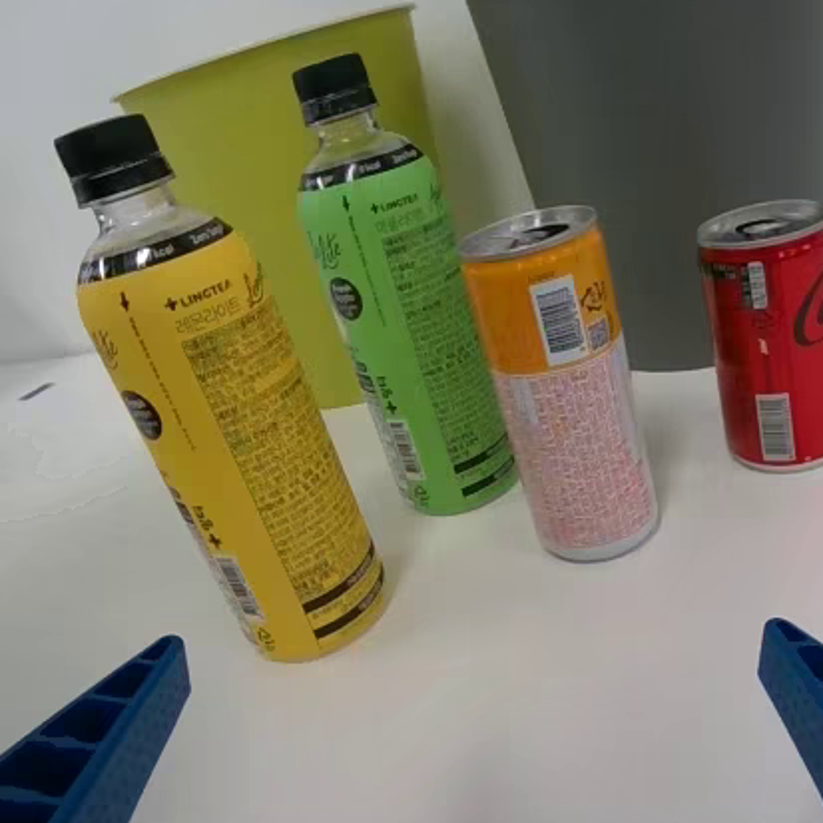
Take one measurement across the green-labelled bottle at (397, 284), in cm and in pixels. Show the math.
Real size ≈ 20.3 cm
Opposite edges: (324, 63), (472, 507)
Apparent size = √((472 - 324)² + (507 - 63)²) = 468 px
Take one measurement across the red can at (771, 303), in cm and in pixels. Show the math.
Real size ≈ 11.2 cm
Opposite edges: (762, 205), (788, 468)
Apparent size = √((788 - 762)² + (468 - 205)²) = 264 px
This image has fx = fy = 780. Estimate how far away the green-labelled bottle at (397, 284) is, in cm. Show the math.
Distance = focal length × real size / apparent size = 780 × 20.3 / 468 = 33.8 cm
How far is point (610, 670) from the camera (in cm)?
26.5
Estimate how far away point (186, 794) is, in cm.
26.8
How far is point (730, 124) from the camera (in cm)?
37.6
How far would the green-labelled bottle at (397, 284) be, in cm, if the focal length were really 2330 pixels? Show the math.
Distance = focal length × real size / apparent size = 2330 × 20.3 / 468 = 101.1 cm
